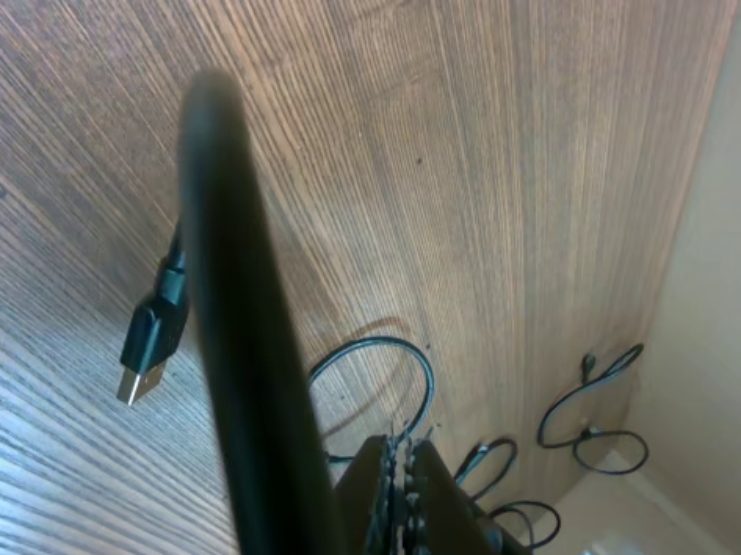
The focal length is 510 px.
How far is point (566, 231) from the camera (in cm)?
41.9
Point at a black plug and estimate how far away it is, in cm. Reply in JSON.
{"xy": [159, 314], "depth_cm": 22.6}
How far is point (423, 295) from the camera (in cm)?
35.1
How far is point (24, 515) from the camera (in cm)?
25.0
